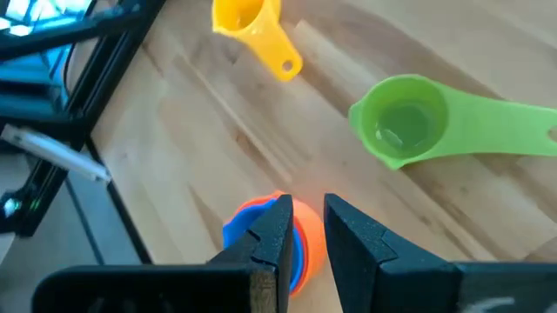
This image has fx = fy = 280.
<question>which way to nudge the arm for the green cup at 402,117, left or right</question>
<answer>right</answer>
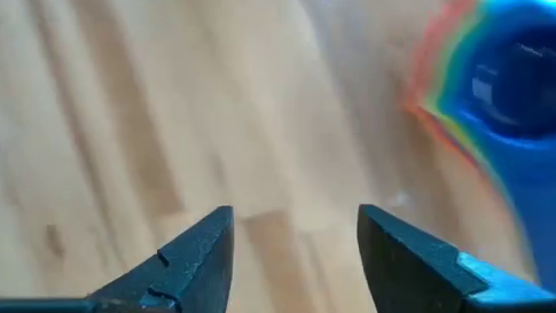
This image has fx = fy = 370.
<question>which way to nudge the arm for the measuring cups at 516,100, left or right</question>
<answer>right</answer>
